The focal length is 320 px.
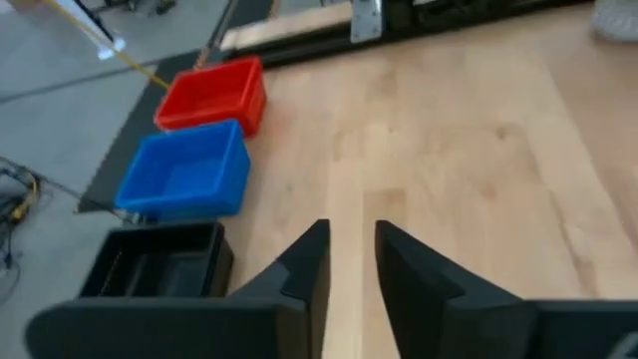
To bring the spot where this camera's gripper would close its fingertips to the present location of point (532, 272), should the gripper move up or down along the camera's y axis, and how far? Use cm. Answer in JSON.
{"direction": "down", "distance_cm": 6.2}

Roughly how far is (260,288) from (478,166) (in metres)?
0.354

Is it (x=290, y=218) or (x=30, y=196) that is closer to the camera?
(x=290, y=218)

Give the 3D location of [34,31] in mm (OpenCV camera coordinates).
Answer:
(-3814, -2003, 4251)

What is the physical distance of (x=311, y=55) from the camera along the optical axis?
1.862 ft

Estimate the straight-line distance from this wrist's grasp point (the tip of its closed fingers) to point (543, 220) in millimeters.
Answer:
283

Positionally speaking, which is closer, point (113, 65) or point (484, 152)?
point (484, 152)

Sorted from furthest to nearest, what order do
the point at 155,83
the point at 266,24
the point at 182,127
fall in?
the point at 155,83 → the point at 266,24 → the point at 182,127

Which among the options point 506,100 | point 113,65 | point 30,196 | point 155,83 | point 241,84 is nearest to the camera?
point 506,100

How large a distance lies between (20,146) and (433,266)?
3.638 metres

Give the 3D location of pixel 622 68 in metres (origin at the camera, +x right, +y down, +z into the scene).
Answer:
(0.352, -0.133, 0.375)

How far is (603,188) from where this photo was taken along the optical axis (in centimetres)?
30.7

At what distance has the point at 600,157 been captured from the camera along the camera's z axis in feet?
1.065

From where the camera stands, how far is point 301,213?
0.397 metres

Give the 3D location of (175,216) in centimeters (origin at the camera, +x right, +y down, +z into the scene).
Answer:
(-19.3, 4.6, 42.6)

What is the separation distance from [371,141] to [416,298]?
371 millimetres

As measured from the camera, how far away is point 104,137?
2361 millimetres

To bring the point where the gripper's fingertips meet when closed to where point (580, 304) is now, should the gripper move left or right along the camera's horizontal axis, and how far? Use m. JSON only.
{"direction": "right", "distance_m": 0.018}

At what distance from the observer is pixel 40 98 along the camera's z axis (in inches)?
121.75

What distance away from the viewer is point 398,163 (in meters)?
0.396

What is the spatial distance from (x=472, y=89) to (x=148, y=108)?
8.138 feet

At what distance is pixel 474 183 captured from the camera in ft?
1.149

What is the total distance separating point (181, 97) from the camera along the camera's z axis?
53.9cm

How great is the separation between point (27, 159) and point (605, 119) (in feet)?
11.162

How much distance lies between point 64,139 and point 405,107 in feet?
9.804

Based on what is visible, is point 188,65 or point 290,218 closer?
point 290,218

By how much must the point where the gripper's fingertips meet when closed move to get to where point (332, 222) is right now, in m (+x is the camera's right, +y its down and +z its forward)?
(0.002, 0.028, 0.268)
